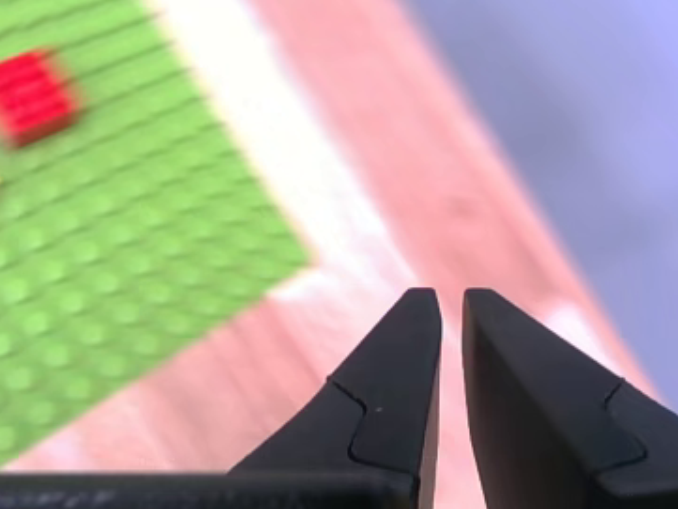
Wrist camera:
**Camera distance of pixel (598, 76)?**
About 97.8 centimetres.

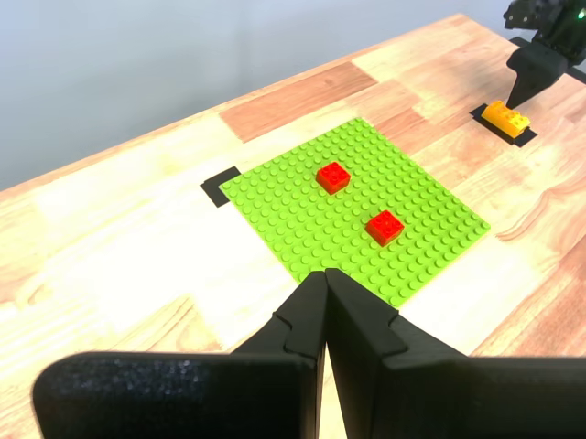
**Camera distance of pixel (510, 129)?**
About 57.4 centimetres.

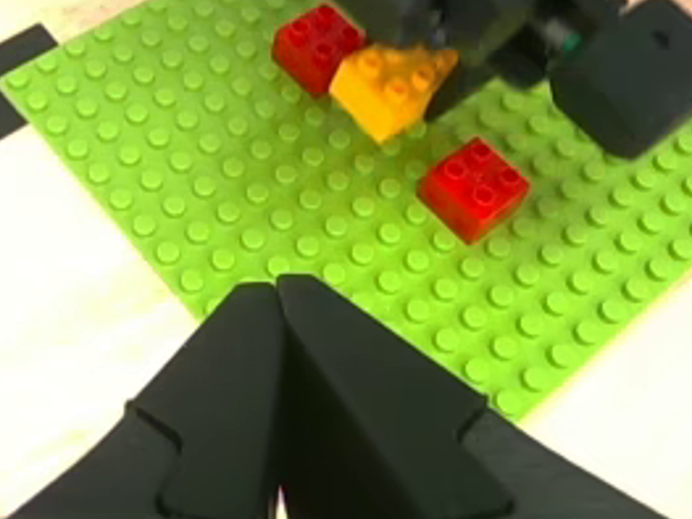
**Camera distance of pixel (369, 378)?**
About 8.2 centimetres.

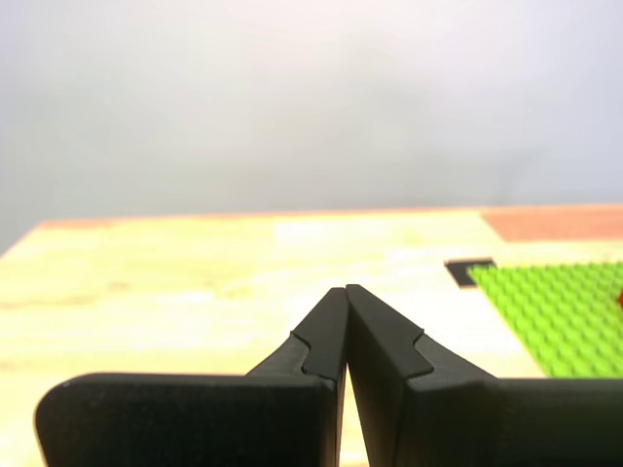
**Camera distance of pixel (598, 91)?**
About 98.8 centimetres.

